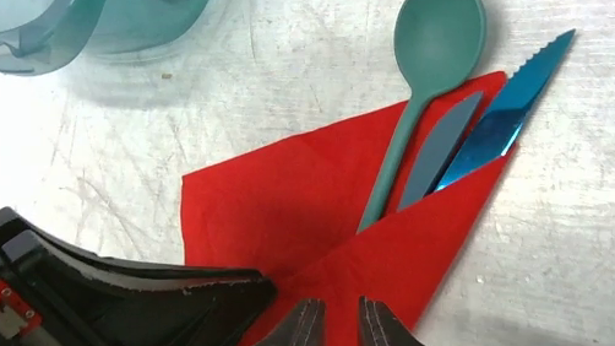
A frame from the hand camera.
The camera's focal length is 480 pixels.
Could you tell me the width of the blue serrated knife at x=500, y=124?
1.6 centimetres
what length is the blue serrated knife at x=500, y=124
6.3 centimetres
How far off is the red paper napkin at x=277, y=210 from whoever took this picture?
25.6 centimetres
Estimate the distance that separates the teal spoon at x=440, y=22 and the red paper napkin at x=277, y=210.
12.0 centimetres
